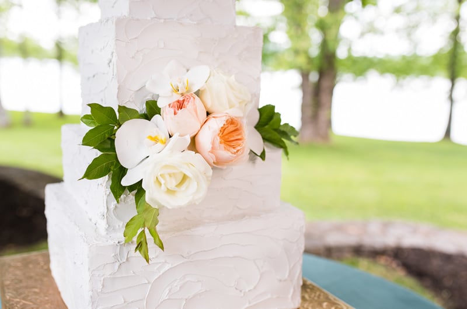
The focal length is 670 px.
quick check: the square cake tier located at 214,207 or the white orchid located at 145,164 closer to cam?
Answer: The white orchid is nearer.
Tell me the width of the white rose located at 176,179 in the real world.
Answer: 79 mm, roughly.
What's the biggest dimension of the cake bottom tier located at 182,264?
Answer: That's around 335 mm.
What does the white orchid located at 145,164 measure lengthwise?
Answer: 94 mm end to end.
Next: the cake bottom tier located at 182,264 or the white rose located at 176,179, which is closer to the camera?
Answer: The white rose.
What's the 3D distance the white rose located at 176,179 to the flower arrangement on cake located at 177,141?
Answer: approx 47 mm
Next: overall length of the square cake tier located at 214,207.
Answer: It's about 291 mm long.
